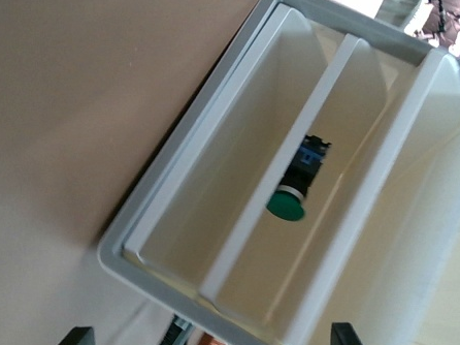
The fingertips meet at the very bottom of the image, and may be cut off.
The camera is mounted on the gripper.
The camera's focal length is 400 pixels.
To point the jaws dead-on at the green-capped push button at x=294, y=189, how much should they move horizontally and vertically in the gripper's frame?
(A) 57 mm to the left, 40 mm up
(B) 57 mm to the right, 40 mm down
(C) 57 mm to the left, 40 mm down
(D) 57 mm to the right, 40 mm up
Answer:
D
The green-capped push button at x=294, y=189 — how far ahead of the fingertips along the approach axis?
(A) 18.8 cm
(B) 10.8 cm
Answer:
A
